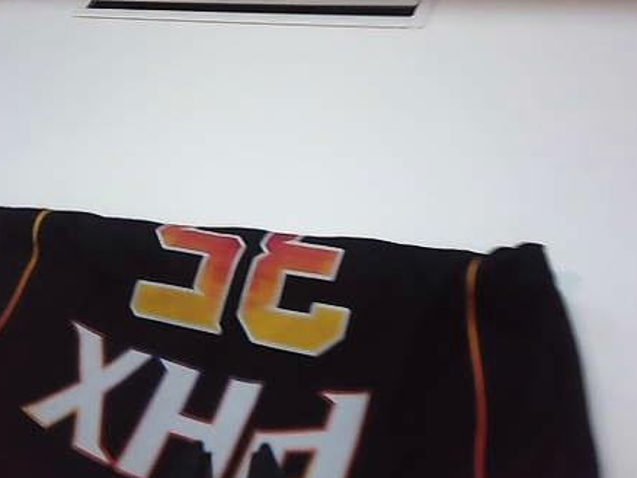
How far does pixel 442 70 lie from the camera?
521 mm

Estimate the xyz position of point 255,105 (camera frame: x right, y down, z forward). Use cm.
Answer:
(-5.3, -11.3, 55.3)

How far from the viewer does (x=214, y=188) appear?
1.666 ft

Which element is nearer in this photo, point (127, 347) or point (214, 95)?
point (127, 347)

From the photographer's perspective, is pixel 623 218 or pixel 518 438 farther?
pixel 623 218

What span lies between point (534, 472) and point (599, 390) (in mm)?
70

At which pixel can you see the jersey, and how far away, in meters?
(245, 362), 0.408 meters

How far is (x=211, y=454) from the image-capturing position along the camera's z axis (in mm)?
375

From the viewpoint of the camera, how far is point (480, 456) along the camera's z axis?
1.088ft

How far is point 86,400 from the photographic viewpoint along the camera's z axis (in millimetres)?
416

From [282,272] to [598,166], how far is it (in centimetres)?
21.6

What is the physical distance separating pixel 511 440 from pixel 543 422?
1.9 cm

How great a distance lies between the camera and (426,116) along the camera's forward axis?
1.633ft

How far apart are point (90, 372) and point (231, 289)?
10.7cm

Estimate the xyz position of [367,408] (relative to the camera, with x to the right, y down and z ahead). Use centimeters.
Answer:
(2.7, 9.4, 37.1)

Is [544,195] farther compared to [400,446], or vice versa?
[544,195]

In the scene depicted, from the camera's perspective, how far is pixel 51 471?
388mm

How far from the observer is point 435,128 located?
489 mm
